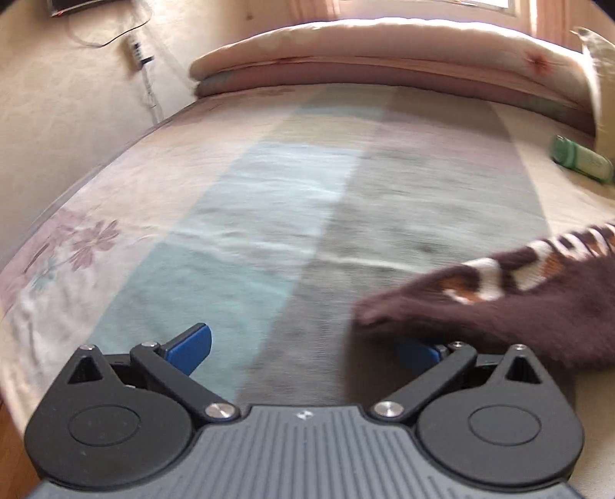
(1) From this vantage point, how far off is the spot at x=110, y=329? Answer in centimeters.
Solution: 21.4 cm.
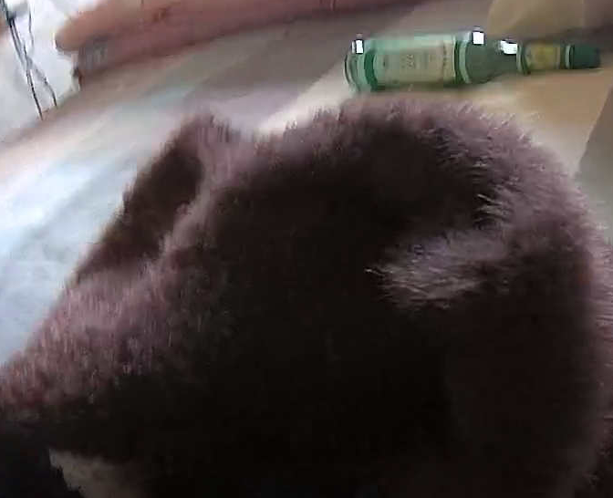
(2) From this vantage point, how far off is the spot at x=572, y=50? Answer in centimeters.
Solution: 52.1 cm.
